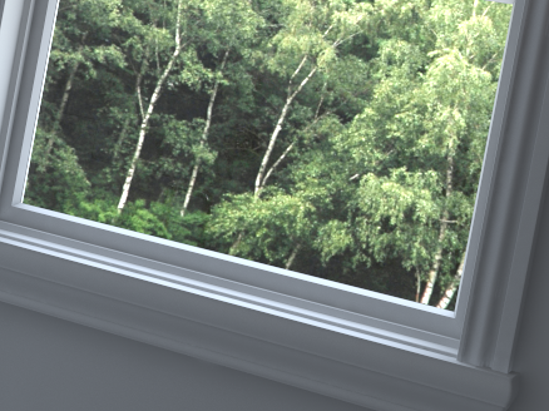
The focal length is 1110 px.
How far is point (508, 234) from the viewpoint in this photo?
149cm

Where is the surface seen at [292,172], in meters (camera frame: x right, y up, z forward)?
(0.23, 0.42, 13.93)

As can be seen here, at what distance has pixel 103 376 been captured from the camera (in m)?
1.78

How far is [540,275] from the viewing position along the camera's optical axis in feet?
4.89

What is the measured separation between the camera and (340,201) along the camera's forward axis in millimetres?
13843

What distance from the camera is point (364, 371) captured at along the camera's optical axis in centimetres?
156

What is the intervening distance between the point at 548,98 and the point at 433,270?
1230 cm

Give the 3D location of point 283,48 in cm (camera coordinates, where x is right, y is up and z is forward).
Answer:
(12, 200, 1408)

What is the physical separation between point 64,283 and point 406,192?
12.2m

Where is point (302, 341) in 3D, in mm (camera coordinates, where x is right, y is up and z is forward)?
(41, -191, 1586)

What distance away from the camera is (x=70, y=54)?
14.0 metres

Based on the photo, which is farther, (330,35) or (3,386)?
(330,35)

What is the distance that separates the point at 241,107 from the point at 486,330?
12627mm

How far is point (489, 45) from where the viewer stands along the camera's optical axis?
13765 mm

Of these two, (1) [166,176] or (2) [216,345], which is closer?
(2) [216,345]

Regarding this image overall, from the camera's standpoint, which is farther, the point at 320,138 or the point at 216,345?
the point at 320,138

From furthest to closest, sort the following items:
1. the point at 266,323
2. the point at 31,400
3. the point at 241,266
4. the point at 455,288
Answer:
the point at 455,288
the point at 31,400
the point at 241,266
the point at 266,323

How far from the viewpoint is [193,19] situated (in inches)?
556

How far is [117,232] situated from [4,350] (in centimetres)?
27

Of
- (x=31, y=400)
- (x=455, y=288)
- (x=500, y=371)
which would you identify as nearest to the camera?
(x=500, y=371)

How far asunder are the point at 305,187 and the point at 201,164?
4.35ft

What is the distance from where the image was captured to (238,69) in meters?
14.1

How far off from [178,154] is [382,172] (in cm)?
255
